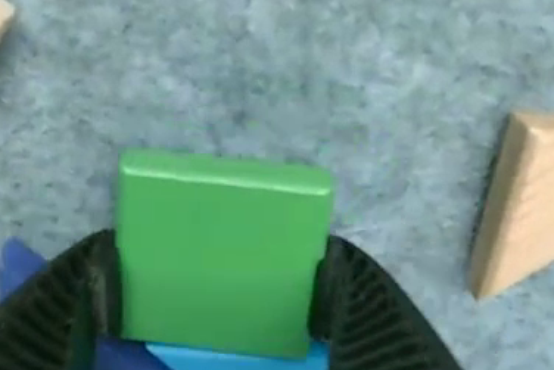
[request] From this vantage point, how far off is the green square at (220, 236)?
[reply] I'd estimate 10.9 cm.
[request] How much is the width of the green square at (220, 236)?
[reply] 3.3 cm wide.
